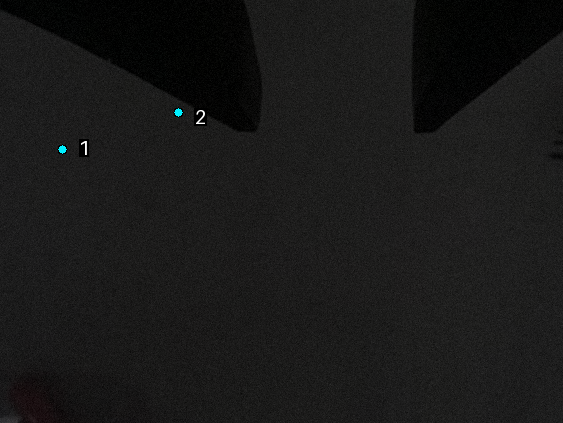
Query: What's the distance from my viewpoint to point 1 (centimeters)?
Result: Around 21.7cm.
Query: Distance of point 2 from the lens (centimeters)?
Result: Around 20.4cm.
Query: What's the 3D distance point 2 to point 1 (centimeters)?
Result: Around 4.5cm.
